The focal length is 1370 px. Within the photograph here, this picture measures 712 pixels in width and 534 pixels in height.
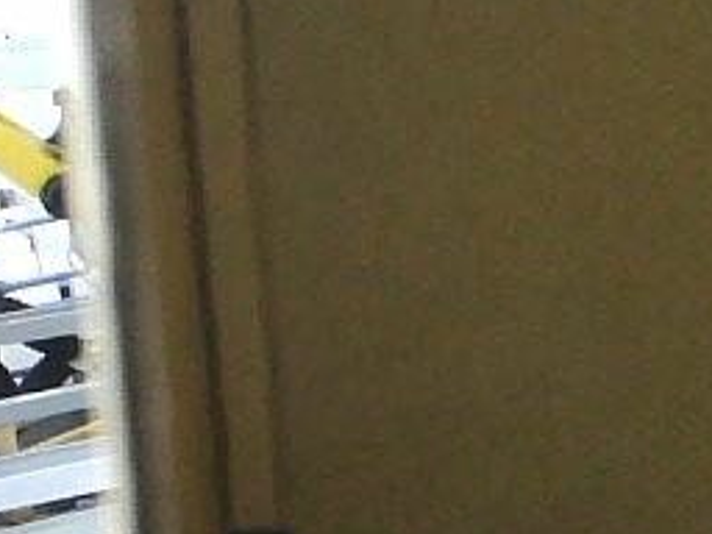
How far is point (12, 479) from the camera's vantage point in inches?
67.79

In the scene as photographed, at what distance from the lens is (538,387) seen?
14.7 cm

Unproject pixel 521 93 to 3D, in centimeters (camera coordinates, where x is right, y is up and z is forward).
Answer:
(1.6, 1.7, 14.1)

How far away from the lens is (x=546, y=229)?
0.144 metres

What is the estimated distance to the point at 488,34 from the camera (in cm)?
13.9

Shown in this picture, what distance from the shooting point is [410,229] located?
0.140 meters

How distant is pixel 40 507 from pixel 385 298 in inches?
67.70

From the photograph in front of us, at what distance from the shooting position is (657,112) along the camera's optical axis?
0.145 m

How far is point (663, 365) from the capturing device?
0.494 feet

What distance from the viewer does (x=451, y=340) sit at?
0.144m

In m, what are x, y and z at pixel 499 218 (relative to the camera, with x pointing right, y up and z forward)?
(0.014, 0.005, 0.143)

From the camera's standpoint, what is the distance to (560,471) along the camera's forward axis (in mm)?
150

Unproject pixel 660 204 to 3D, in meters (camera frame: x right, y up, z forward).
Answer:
(0.031, 0.006, 0.147)
